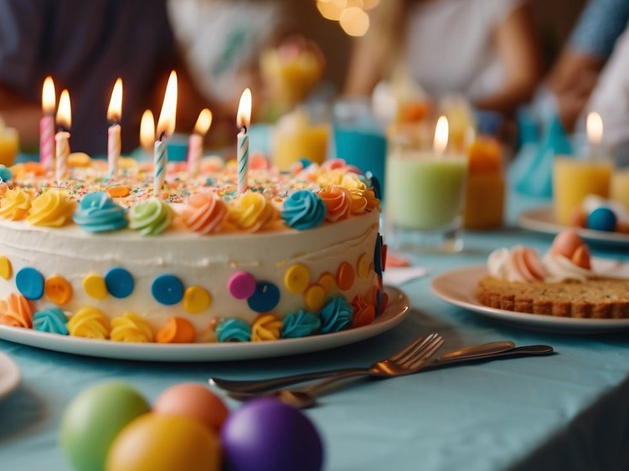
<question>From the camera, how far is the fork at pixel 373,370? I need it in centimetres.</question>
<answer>roughly 83.6 centimetres</answer>
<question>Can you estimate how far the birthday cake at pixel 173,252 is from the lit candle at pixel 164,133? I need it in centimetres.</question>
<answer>roughly 11.1 centimetres</answer>
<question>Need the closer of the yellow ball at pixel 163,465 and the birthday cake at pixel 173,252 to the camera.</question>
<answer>the yellow ball</answer>
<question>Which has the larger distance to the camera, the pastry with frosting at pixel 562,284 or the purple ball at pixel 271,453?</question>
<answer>the pastry with frosting</answer>
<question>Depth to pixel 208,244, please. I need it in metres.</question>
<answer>roughly 0.852 metres</answer>
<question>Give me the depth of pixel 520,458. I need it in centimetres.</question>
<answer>roughly 73.1 centimetres</answer>
